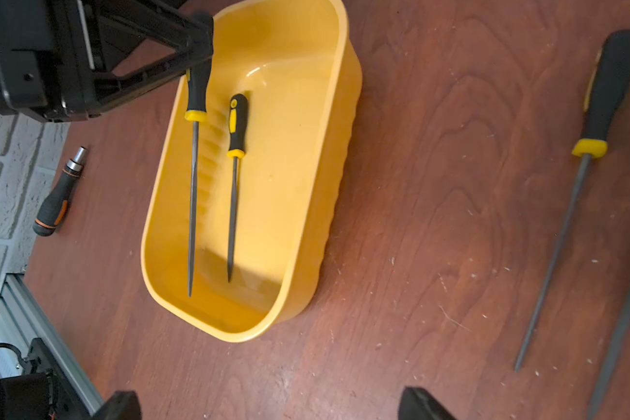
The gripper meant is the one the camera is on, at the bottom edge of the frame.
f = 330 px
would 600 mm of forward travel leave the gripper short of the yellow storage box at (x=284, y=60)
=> no
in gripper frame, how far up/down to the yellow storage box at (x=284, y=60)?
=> up 79 mm
